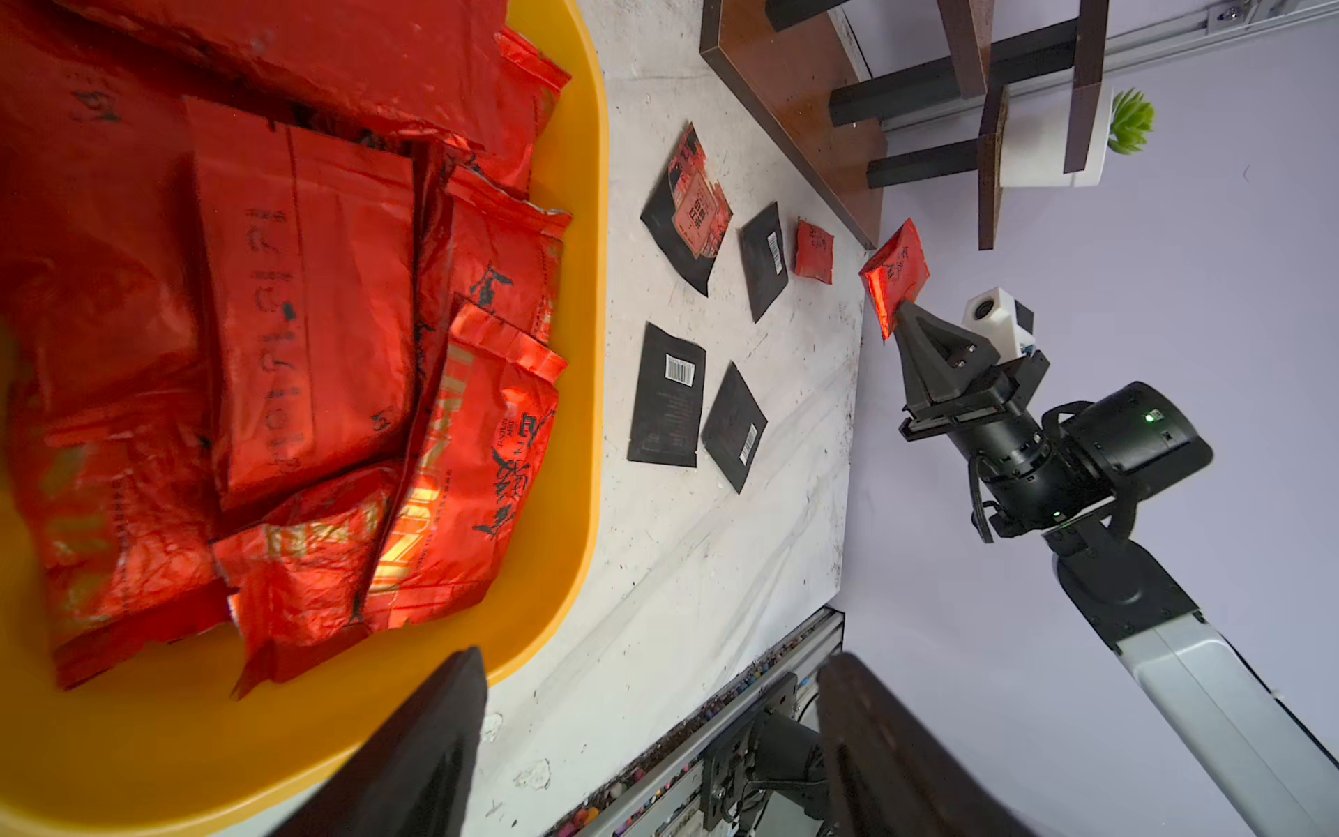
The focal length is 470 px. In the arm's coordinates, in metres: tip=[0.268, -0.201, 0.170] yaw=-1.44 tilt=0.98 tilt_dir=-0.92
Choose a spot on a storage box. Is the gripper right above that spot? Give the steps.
Storage box: at (584, 405)
Going straight down, the gripper lands at: (412, 563)
Error right in the picture: about 0.065 m
Error up in the picture: about 0.049 m
Picture right, in the arm's axes = (cos(yaw), sin(yaw)) = (cos(-1.44), sin(-1.44)) = (0.130, -0.991)
Picture up, in the arm's axes = (-sin(yaw), cos(yaw)) = (0.991, 0.130)
Move = error right * picture right + error up * picture up = 0.065 * (0.130, -0.991) + 0.049 * (0.991, 0.130) = (0.057, -0.058) m
New position = tip + move = (0.268, -0.201) + (0.057, -0.058) = (0.325, -0.259) m
Distance to move = sqrt(0.057^2 + (-0.058)^2) = 0.081 m
Lined up (within 0.02 m)? 0.081 >= 0.02, so no
